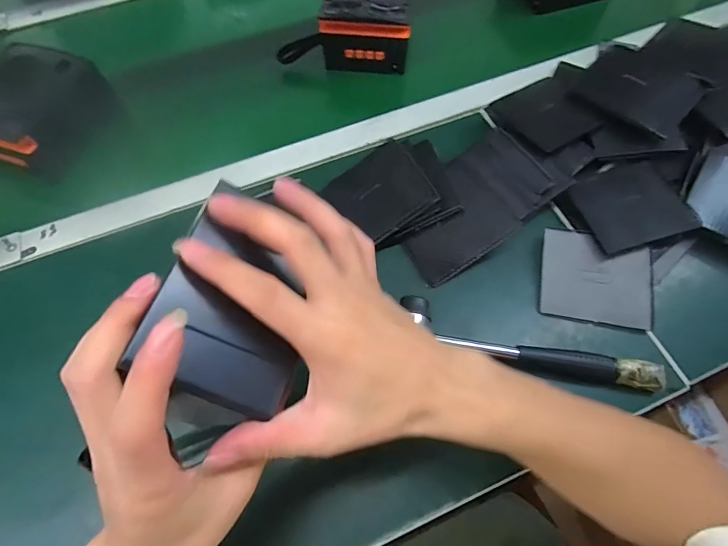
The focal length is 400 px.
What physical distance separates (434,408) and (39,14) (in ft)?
2.830

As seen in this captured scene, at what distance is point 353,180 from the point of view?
18.11 inches

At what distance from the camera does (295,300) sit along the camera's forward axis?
20.7cm

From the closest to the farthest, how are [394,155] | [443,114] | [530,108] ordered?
[394,155] < [530,108] < [443,114]

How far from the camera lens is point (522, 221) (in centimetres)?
42.2

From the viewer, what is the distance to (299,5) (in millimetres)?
793

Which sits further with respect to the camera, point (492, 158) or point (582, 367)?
point (492, 158)

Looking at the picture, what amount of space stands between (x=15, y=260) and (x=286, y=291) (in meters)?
0.431

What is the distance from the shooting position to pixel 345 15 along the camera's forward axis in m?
0.521

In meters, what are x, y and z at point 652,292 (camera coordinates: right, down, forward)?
(0.295, 0.020, 0.412)

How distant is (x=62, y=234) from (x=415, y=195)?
0.414m

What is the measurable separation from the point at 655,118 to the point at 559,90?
0.112 m

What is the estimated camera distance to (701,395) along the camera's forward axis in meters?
0.762

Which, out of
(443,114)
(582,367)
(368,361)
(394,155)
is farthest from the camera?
(443,114)

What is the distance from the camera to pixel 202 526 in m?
0.204

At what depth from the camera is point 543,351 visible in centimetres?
38.5

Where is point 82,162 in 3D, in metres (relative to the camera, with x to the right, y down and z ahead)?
(-0.427, -0.167, 0.612)

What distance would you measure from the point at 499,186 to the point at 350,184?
0.542 ft

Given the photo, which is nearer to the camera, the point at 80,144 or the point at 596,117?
the point at 596,117

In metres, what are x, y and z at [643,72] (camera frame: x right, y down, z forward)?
(0.338, -0.242, 0.488)

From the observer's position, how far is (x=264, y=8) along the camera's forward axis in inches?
31.08

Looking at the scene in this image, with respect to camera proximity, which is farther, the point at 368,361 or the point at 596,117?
the point at 596,117

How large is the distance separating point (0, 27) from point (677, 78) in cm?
96.5
